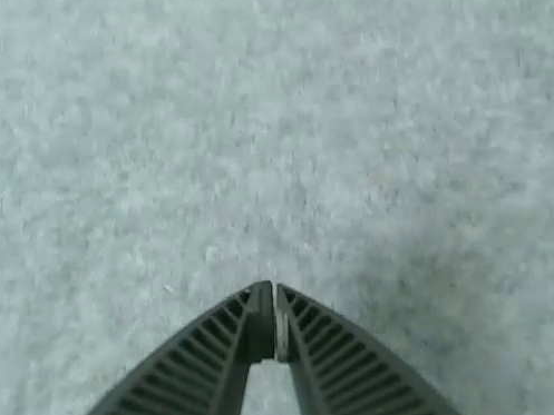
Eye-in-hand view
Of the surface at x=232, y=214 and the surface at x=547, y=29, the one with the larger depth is the surface at x=547, y=29.
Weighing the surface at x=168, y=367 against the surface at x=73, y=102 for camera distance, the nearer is the surface at x=168, y=367.
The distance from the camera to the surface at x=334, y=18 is 36.0 cm.
